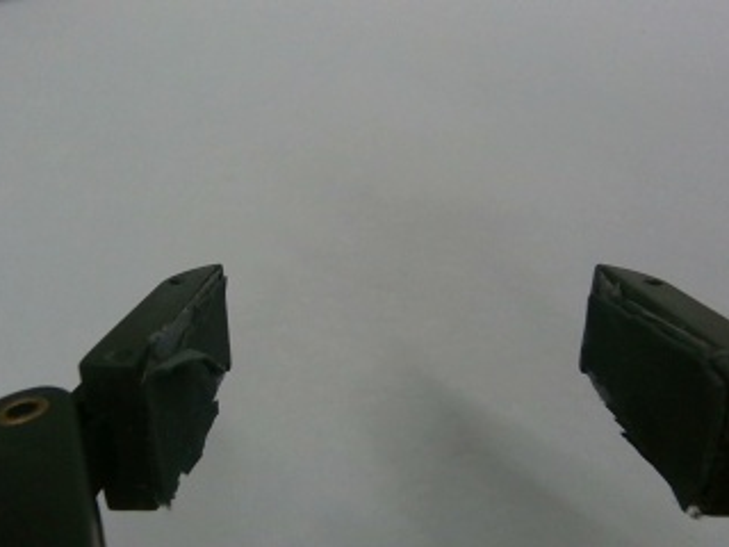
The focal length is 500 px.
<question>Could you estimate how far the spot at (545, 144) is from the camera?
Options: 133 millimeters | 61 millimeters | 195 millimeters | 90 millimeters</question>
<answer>195 millimeters</answer>
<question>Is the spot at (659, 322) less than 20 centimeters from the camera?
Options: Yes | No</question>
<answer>Yes</answer>
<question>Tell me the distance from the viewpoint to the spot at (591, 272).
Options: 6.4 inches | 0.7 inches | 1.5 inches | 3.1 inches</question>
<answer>6.4 inches</answer>
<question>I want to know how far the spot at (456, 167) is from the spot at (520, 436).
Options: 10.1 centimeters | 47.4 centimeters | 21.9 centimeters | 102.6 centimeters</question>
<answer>10.1 centimeters</answer>
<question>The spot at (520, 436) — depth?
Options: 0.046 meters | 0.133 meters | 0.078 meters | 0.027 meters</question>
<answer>0.133 meters</answer>
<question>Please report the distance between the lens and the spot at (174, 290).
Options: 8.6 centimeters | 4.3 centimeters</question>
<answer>8.6 centimeters</answer>
